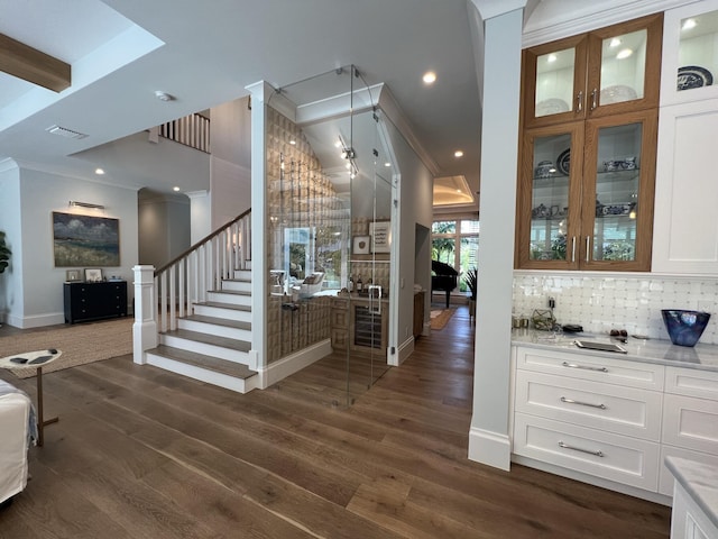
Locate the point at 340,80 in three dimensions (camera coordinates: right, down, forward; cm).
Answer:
(-18, -186, 278)

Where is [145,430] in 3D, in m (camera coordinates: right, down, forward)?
(-1.71, 1.29, 2.26)

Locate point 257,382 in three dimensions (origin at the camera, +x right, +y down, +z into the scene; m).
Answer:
(-1.09, 1.21, 3.03)

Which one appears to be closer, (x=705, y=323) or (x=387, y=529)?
(x=387, y=529)

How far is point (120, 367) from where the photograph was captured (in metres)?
3.53

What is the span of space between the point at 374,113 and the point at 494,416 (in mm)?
3039

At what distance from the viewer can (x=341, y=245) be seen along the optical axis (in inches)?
146

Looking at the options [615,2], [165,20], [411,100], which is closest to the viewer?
[615,2]

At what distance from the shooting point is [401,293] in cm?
382

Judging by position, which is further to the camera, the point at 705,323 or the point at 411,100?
the point at 411,100

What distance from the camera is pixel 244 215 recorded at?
5129 millimetres

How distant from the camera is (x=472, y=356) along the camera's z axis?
4.21 m

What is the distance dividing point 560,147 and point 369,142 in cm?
210

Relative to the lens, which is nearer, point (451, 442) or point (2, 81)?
point (451, 442)

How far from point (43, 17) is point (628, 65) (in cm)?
456

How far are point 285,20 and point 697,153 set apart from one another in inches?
109

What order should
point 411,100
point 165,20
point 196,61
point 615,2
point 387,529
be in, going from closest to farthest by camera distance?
point 387,529 < point 615,2 < point 165,20 < point 196,61 < point 411,100

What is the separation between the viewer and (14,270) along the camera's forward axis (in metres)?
5.35

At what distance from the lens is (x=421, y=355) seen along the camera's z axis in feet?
13.8

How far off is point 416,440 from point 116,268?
7.46m

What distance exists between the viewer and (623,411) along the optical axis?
166 centimetres

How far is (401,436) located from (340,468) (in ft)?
1.90

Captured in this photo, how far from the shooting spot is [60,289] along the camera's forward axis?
5.68 m
